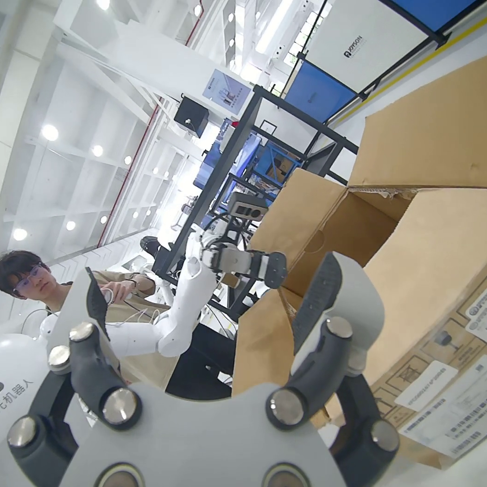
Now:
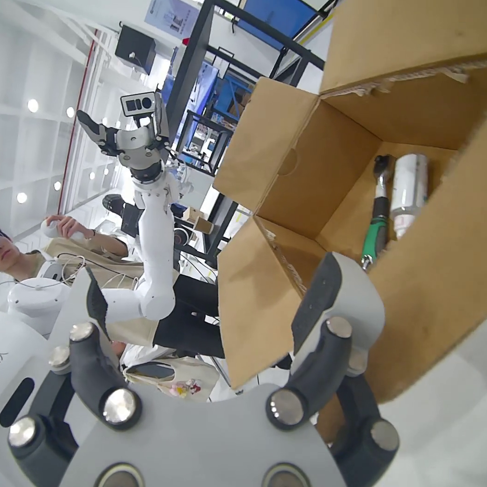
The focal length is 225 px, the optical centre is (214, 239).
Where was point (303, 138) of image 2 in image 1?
[332, 221]
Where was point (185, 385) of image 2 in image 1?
hidden
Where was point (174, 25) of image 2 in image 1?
[227, 99]
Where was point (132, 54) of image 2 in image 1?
[188, 120]
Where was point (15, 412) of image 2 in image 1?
hidden
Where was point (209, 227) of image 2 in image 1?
[235, 282]
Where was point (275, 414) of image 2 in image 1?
on the gripper
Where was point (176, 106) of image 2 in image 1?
[219, 173]
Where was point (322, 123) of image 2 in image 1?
[351, 209]
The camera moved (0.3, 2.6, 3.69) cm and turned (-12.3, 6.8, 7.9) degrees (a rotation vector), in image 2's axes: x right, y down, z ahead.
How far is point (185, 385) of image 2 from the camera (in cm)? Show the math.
Match in image 1: hidden, so can't triangulate
Depth by eye ≈ 125.7 cm
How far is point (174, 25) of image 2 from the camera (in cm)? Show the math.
Match in image 1: (227, 99)
Lens distortion: too large to triangulate
Depth by eye ≈ 232.8 cm
